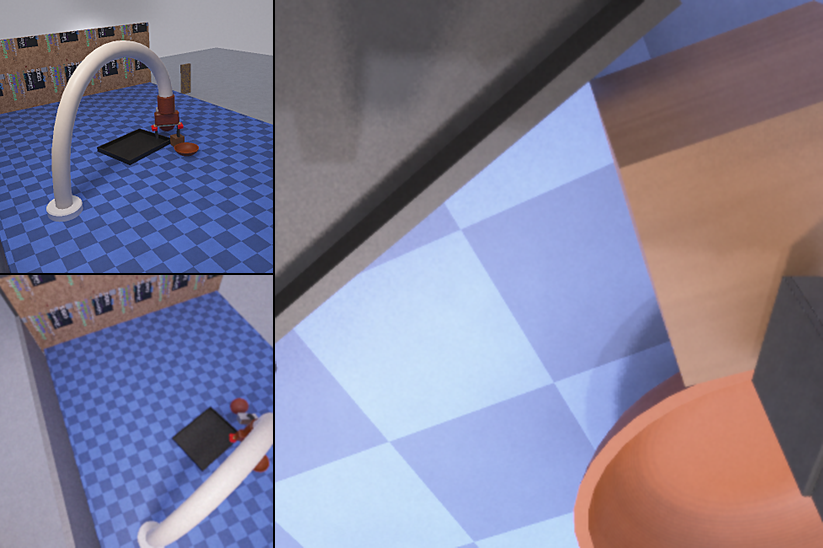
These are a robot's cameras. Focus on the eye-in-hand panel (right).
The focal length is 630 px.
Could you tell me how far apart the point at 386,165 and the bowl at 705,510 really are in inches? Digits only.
4.5

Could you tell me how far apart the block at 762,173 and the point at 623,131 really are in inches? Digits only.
0.7

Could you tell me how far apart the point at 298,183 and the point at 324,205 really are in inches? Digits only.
0.2

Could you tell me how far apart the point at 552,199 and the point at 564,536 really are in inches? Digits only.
3.9

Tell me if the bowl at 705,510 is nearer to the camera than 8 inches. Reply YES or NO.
YES.

